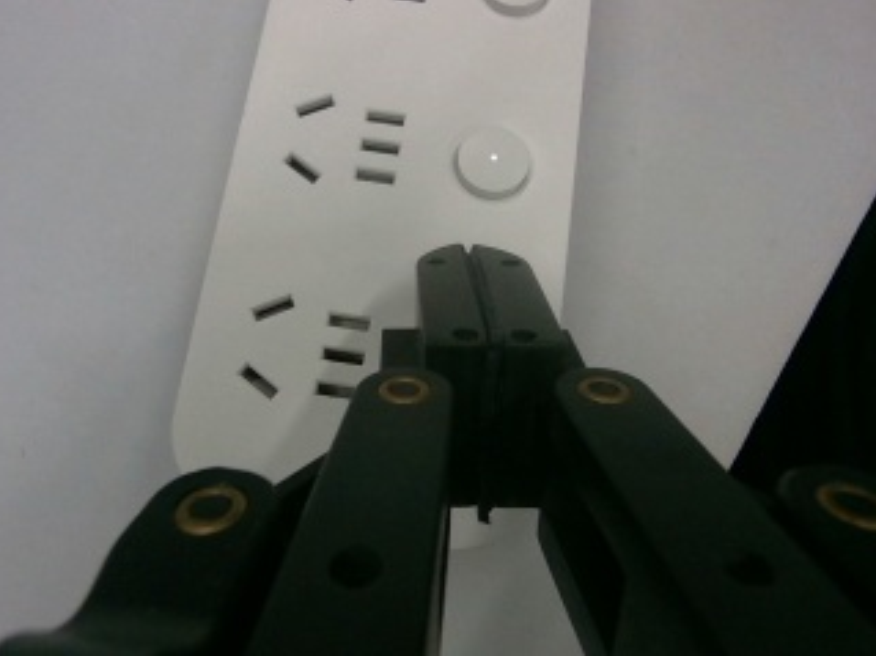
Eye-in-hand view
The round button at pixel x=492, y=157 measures 0.6 inches across.
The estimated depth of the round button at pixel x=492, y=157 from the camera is 4.7 inches.
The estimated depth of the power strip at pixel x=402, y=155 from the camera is 4.8 inches.
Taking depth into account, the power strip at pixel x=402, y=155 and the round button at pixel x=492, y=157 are 0.7 inches apart.
